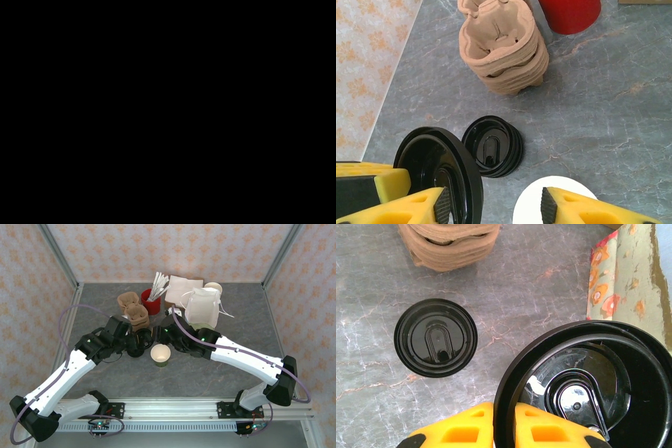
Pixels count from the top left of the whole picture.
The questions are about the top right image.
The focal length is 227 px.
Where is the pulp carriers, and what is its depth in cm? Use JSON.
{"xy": [503, 39], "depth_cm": 34.8}
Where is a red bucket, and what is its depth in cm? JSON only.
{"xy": [570, 1], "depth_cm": 32.2}
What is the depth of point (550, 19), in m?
0.379
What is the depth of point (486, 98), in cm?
42.8
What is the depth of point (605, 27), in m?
0.363
